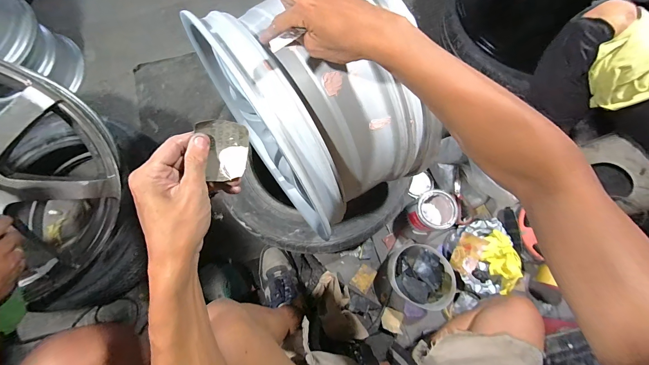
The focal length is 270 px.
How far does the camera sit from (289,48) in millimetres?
368

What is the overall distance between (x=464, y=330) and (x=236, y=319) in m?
0.50

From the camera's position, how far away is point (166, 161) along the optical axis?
0.26m

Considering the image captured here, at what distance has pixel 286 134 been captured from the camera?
342 mm

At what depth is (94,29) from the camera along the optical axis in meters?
0.96

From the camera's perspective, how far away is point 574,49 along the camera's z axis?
1.699 ft

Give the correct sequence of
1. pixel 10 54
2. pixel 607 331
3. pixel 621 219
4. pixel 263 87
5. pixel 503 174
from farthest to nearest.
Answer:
pixel 10 54, pixel 263 87, pixel 503 174, pixel 621 219, pixel 607 331

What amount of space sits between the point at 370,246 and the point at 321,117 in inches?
21.03

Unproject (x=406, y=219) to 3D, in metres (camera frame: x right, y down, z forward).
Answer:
(0.247, 0.113, 0.825)

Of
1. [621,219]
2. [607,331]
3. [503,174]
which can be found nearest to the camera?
[607,331]

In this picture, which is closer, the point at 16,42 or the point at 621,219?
the point at 621,219

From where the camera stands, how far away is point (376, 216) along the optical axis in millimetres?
667

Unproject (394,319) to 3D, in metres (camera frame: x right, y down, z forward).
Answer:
(0.196, 0.381, 0.760)

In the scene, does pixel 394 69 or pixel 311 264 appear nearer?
pixel 394 69

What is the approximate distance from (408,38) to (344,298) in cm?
65.3

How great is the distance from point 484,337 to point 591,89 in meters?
0.53

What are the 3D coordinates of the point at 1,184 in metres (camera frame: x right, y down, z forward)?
(-0.588, 0.004, 0.499)

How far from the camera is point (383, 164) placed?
1.535 ft

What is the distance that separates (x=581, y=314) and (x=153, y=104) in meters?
1.11

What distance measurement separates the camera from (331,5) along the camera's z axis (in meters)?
0.29

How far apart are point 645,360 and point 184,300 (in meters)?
0.35

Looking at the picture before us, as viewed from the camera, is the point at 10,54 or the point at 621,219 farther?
the point at 10,54

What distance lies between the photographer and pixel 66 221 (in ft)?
2.75
